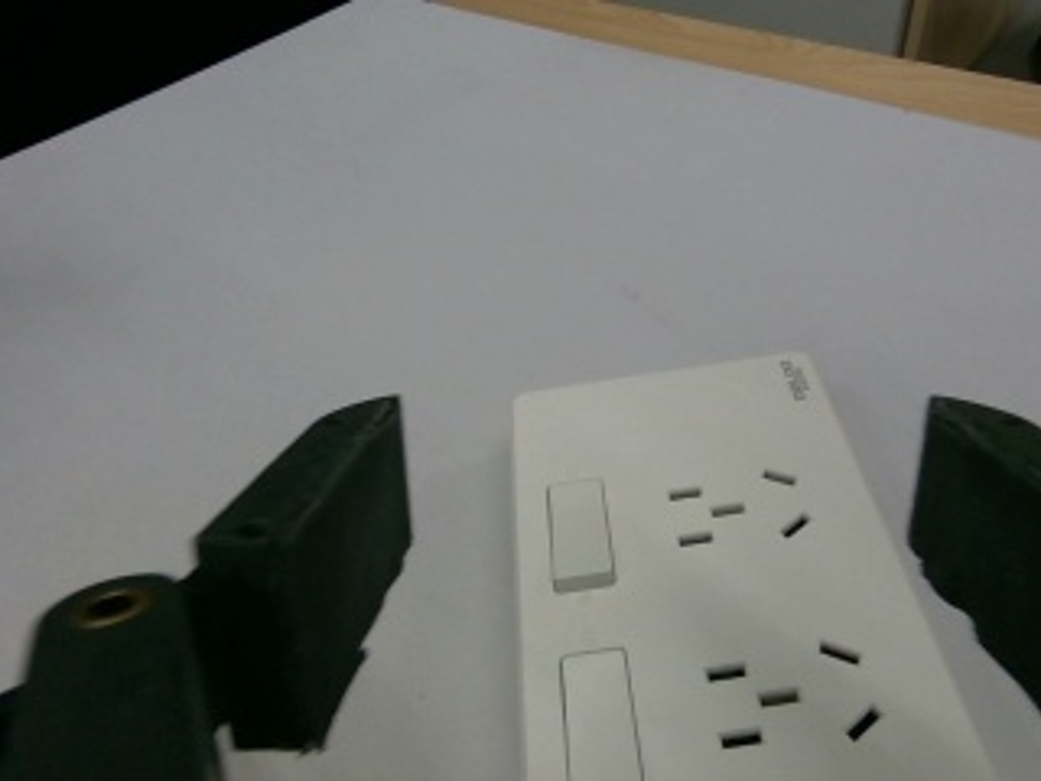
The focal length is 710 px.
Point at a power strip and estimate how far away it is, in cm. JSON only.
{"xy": [723, 600], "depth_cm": 15.1}
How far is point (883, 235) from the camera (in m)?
0.268
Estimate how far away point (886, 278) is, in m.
0.252
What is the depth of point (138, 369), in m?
0.263
